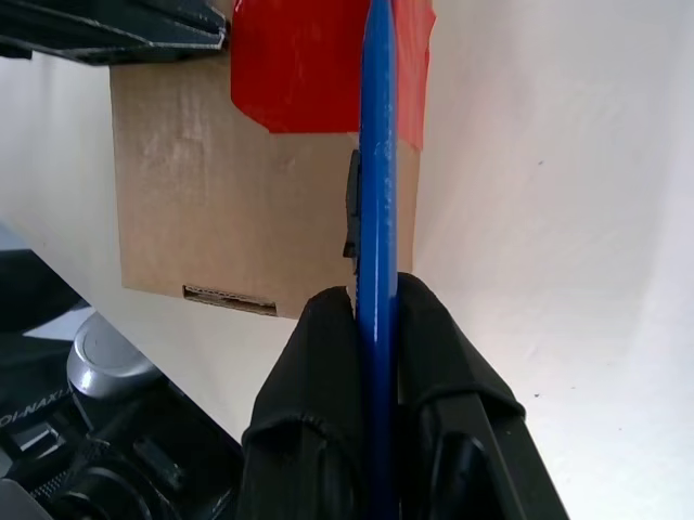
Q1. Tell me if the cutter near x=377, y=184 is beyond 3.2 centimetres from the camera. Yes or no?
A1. yes

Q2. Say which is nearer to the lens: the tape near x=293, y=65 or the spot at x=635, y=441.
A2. tape near x=293, y=65

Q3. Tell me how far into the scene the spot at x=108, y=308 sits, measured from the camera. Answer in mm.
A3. 246

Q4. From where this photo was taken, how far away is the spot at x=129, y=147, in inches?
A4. 4.9

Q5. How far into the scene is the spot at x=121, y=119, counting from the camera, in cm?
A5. 12.4

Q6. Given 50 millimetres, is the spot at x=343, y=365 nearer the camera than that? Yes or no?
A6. no

